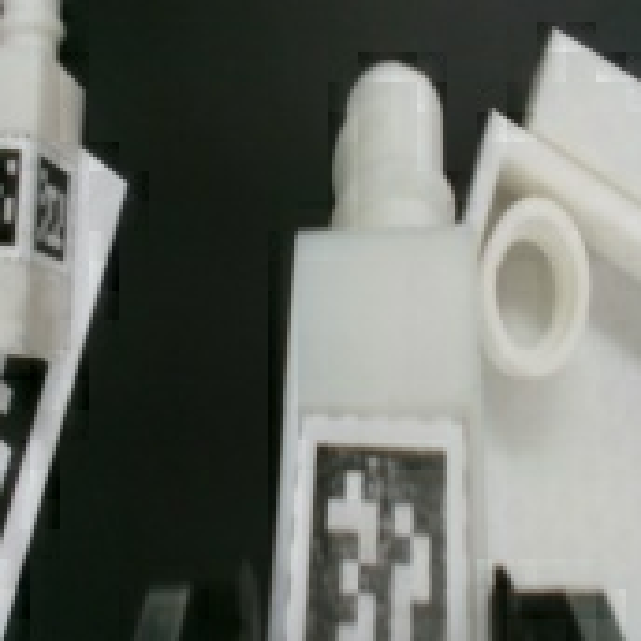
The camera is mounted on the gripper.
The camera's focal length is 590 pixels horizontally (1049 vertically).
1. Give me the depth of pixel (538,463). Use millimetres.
209 millimetres
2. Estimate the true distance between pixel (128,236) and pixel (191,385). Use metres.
0.043 metres
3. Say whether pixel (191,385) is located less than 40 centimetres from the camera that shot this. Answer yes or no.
Yes
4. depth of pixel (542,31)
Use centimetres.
21.7 centimetres
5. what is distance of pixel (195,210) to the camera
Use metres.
0.232 metres
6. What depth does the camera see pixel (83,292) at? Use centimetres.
23.6 centimetres
